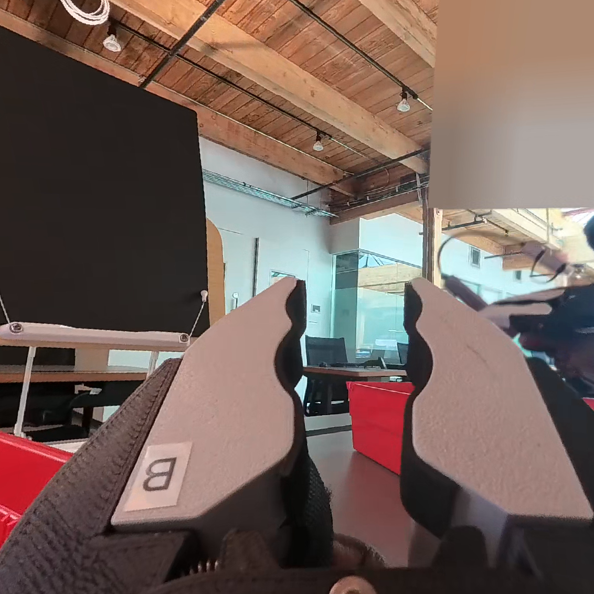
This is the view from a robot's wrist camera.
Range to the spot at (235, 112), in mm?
Depth: 4911 mm.
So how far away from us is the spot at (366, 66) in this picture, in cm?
391.0 cm.
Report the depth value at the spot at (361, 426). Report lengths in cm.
Approximately 59.7 cm.
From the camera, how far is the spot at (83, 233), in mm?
It's roughly 622 mm from the lens.
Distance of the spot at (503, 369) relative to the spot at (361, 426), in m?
They're about 0.538 m apart.
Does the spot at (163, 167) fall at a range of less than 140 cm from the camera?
yes
